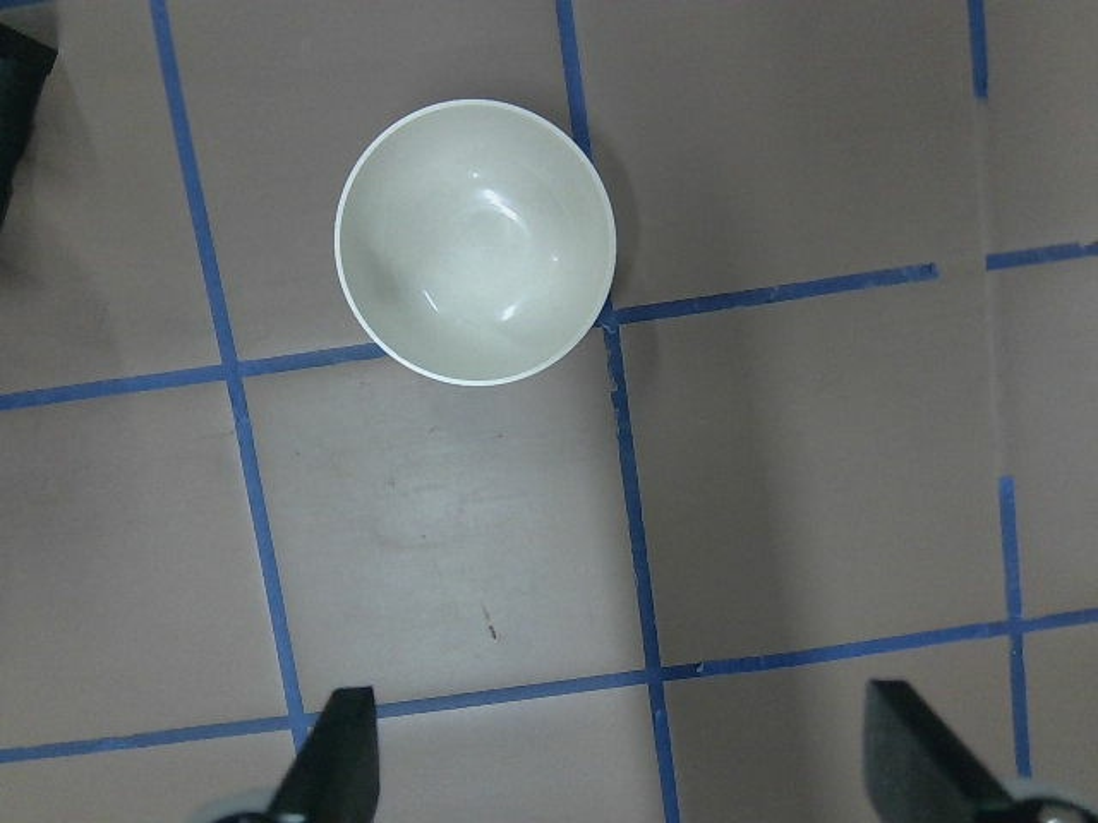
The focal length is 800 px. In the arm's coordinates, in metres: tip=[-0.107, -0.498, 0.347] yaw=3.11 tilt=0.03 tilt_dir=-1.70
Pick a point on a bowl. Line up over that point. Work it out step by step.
Bowl: at (477, 244)
Spot straight below the gripper: (575, 456)
Gap right in the picture ≈ -0.059 m
Gap up in the picture ≈ 0.136 m
Picture right, in the arm's axes = (cos(yaw), sin(yaw)) = (cos(3.11), sin(3.11)) = (-1.000, 0.032)
Picture up, in the arm's axes = (-sin(yaw), cos(yaw)) = (-0.032, -1.000)
Move = gap right · picture right + gap up · picture up = -0.059 · (-1.000, 0.032) + 0.136 · (-0.032, -1.000) = (0.055, -0.138) m
New position = tip + move = (-0.107, -0.498) + (0.055, -0.138) = (-0.052, -0.636) m
Distance to move = √(0.055² + (-0.138)²) = 0.149 m
Already lined up (within 0.02 m)? 0.149 ≥ 0.02, so no
